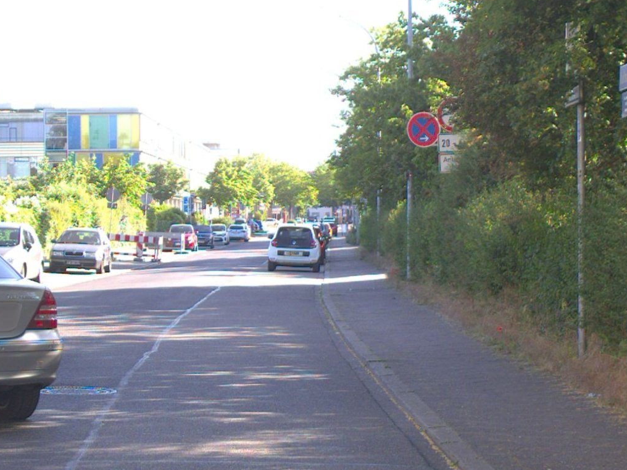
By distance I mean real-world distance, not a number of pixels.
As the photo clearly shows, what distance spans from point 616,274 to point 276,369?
3.21 meters

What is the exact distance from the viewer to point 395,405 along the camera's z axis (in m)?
16.3

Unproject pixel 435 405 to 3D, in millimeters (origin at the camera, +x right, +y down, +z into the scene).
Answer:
(928, 1288, 16128)

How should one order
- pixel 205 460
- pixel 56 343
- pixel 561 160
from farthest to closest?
pixel 561 160 → pixel 56 343 → pixel 205 460

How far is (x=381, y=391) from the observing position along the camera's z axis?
1763 cm

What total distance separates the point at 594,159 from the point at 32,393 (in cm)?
1089

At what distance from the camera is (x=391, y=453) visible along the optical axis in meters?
13.1

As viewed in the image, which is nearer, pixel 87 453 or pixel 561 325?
pixel 87 453

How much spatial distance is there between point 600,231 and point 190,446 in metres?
6.83

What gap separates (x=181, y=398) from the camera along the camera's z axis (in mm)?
16549

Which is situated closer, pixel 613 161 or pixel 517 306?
pixel 613 161

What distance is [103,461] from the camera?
12517 mm

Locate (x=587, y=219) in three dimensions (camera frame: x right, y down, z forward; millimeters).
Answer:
(2758, -152, 21435)

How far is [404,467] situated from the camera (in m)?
12.5

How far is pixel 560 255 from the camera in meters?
21.8

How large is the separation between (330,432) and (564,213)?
8933 mm

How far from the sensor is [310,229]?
222 feet

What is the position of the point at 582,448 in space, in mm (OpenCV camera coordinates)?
(1655, 1309, 13079)

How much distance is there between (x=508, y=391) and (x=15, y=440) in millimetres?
4879

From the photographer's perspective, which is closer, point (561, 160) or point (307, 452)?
point (307, 452)

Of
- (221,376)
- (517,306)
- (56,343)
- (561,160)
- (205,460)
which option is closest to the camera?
(205,460)

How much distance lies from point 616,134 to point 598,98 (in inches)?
23.0

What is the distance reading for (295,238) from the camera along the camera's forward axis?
67.9m
